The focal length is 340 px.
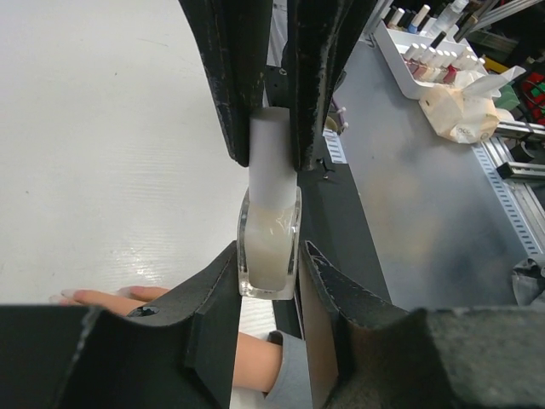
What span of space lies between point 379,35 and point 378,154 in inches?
13.77

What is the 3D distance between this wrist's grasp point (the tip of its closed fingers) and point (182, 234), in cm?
26.5

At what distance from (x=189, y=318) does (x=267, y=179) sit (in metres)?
0.052

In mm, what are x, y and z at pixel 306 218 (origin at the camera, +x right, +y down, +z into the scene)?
(43, 12, 460)

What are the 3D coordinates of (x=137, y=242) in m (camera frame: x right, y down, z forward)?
(-0.152, 0.036, 0.369)

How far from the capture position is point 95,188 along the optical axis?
0.382 m

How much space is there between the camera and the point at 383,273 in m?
0.462

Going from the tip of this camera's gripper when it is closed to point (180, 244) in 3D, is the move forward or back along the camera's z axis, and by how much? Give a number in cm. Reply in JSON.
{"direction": "forward", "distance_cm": 23.6}

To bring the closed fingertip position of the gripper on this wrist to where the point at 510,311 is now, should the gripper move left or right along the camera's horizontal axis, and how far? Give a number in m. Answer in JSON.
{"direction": "right", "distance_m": 0.026}

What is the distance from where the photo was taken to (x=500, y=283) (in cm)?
53.4

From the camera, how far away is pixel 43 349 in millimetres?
31

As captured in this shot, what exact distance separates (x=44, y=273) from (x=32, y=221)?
59 millimetres

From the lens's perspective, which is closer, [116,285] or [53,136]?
[116,285]

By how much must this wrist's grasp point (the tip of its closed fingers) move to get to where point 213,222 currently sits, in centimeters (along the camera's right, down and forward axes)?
(-7.4, -0.1, 26.3)

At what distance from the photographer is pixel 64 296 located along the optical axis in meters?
0.320

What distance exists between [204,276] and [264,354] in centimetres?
24.4

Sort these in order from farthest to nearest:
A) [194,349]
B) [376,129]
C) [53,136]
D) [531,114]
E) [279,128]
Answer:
[531,114] > [376,129] > [53,136] > [279,128] > [194,349]

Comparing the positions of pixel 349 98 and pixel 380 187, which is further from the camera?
pixel 349 98

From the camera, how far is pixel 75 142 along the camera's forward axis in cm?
40.0

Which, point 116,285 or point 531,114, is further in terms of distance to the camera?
point 531,114

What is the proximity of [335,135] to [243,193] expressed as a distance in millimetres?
213

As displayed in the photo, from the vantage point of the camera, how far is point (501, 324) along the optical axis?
0.033 m

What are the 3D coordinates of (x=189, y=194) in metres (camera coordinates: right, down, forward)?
(-0.107, -0.019, 0.420)

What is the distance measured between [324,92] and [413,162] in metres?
0.571

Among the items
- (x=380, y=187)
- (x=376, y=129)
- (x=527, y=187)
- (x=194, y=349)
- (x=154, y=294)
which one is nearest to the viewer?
(x=194, y=349)

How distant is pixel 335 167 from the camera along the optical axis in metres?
0.525

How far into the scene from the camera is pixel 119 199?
386 mm
